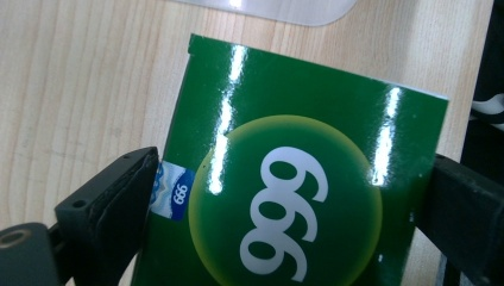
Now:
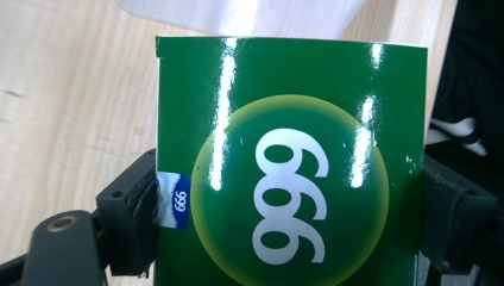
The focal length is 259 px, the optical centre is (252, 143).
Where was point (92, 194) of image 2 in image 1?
hidden
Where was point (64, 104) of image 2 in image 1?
[22, 103]
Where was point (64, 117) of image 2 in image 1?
[23, 119]
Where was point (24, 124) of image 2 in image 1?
out of view
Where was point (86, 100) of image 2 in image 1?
[48, 97]
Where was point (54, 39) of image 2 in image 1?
[1, 23]
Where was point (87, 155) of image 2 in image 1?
[54, 164]
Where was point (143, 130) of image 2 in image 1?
[120, 130]
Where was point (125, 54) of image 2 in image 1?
[92, 38]
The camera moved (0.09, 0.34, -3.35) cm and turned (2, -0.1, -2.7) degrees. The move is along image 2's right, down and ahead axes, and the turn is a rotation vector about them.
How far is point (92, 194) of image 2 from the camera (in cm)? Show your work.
Match in image 1: hidden, so can't triangulate
Depth ≈ 18.7 cm
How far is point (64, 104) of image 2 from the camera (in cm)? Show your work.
Match in image 1: (22, 103)
Lens distortion: small
Without the rotation = (22, 103) rotated by (-2, 0.1, 2.7) degrees = (26, 102)
Parallax in x = 26 − 64 = -38 px
Pixels from centre = 26 − 252 = -226 px
Depth = (focal length × move right − pixels from centre × move ahead) / parallax = (259 × 0.09 − (-226) × (-3.35)) / (-38) = (23.31 − 757.1) / (-38) = -733.79 / (-38) = 19.3 cm
